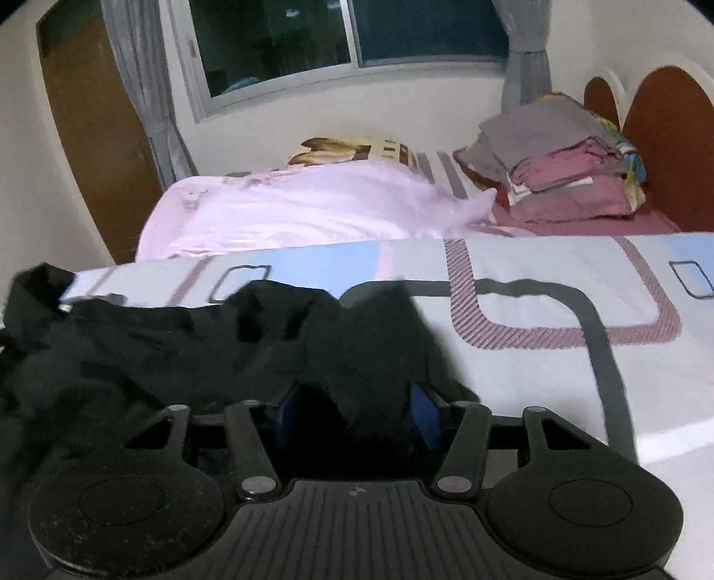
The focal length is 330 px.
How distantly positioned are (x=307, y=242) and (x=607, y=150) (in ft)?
3.350

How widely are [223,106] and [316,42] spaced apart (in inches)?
23.37

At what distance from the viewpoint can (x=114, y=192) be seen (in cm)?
165.0

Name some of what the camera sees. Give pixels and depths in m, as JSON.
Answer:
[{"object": "patterned sheet", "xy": [535, 357], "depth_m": 0.226}]

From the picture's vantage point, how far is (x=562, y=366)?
21.4 centimetres

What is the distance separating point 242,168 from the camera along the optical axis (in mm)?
1615

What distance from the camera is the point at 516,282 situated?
29.2 cm

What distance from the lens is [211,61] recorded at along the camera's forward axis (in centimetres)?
125.9

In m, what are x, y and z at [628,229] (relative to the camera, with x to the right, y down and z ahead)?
(0.859, -0.252, 0.773)

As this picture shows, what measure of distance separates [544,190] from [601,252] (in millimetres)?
710

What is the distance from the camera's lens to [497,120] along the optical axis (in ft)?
3.878

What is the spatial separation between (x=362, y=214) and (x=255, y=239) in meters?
0.179

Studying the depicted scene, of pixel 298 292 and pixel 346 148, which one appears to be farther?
pixel 346 148

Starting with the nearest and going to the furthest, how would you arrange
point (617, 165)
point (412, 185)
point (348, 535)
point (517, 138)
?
point (348, 535) → point (412, 185) → point (617, 165) → point (517, 138)

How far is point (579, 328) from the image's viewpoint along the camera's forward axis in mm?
236

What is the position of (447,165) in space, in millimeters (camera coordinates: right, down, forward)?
(386, -619, 1304)

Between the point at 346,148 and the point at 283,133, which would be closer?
the point at 346,148

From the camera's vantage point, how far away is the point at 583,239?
12.78 inches
